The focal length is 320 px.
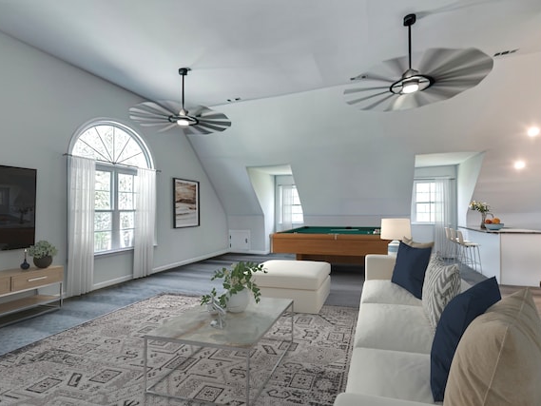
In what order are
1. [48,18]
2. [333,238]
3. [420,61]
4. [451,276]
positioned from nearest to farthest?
[451,276]
[420,61]
[48,18]
[333,238]

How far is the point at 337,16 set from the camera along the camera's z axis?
317 centimetres

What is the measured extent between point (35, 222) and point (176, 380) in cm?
302

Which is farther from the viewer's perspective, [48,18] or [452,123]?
[452,123]

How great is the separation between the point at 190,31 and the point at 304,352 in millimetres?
3417

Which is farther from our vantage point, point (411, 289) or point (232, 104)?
point (232, 104)

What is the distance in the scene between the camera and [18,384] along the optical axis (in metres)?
2.22

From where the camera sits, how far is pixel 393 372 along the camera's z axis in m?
1.48

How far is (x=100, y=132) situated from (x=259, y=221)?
178 inches

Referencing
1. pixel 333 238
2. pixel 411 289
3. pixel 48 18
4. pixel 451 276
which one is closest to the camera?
pixel 451 276

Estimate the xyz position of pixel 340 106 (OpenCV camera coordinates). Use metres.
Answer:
(1.23, -1.69, 5.50)

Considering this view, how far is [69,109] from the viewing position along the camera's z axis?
4.47 metres

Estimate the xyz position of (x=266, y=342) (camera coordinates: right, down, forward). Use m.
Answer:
(-0.03, 1.26, 2.86)

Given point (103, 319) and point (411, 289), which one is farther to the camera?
point (103, 319)

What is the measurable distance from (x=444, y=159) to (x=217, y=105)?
15.9ft

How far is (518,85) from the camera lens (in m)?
4.61

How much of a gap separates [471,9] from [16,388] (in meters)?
4.94

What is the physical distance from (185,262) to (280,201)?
3322 millimetres

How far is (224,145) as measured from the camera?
273 inches

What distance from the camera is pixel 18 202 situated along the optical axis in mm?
3775

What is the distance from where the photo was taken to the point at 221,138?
6812 millimetres

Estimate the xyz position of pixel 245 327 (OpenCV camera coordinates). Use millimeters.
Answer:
(-166, 840, 2142)

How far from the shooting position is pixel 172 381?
225 cm
